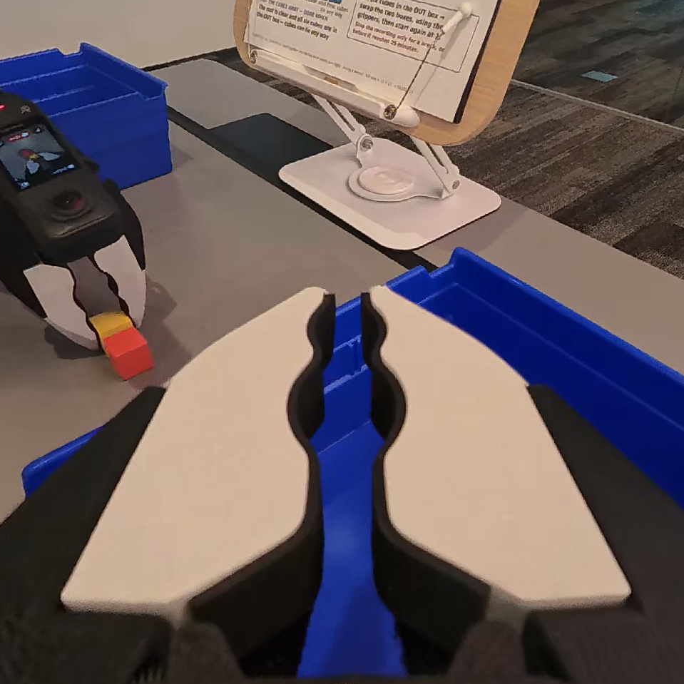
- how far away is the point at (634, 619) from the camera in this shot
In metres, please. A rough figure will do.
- About 0.06 metres
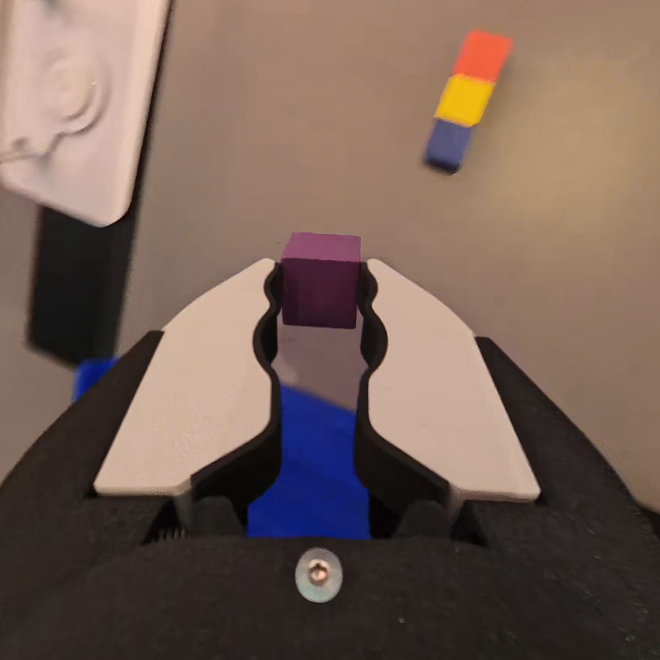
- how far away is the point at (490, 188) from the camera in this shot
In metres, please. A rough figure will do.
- About 0.27 metres
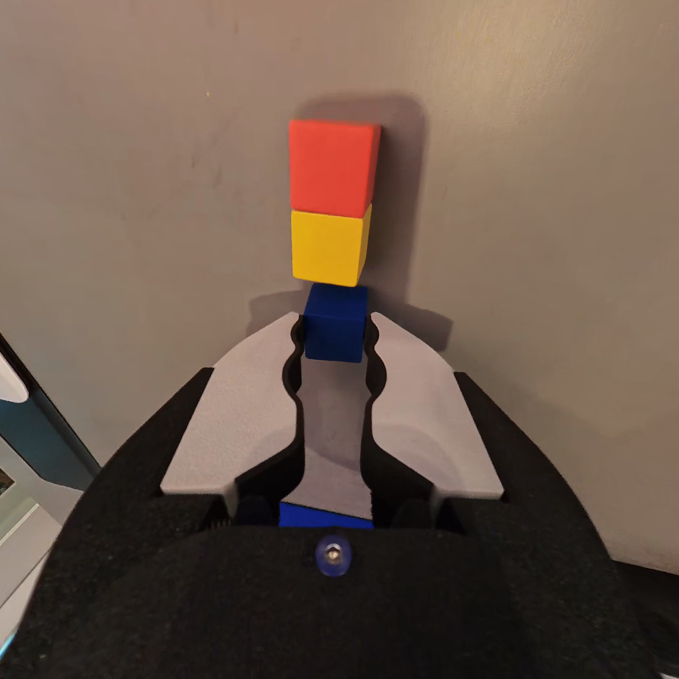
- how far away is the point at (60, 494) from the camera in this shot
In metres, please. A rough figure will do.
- About 0.40 metres
